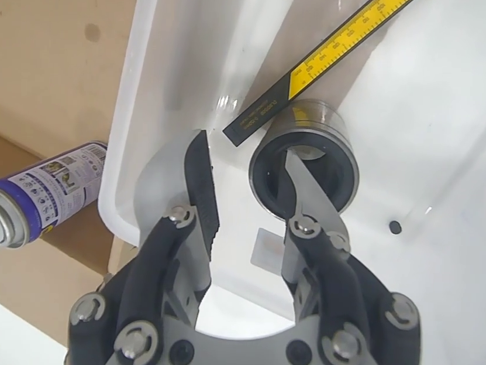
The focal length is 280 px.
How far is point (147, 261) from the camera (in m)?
0.081
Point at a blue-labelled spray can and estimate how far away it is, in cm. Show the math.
Location: (42, 190)
Endpoints: (20, 171), (46, 231)
Size in the image = √((46 − 20)² + (231 − 171)²) = 65 px
Physical size ≈ 4.1 cm
Depth = focal length × physical size / size in the image = 280 × 4.1 / 65 = 17.7 cm
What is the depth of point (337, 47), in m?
0.164
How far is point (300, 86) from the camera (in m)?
0.176
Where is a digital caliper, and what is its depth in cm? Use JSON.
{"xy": [369, 15], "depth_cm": 15.4}
